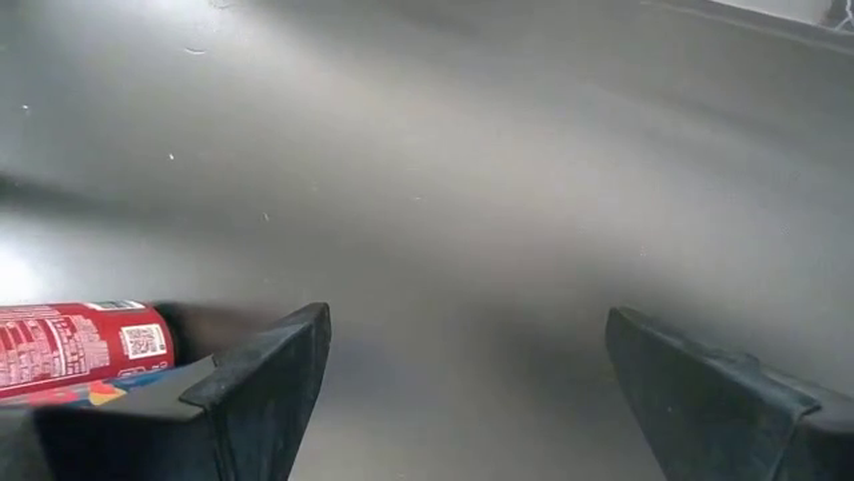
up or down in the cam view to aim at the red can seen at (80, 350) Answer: Direction: down.
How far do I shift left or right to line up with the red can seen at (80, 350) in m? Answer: 0.169 m left, approximately.
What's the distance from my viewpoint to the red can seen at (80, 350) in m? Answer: Around 0.194 m.
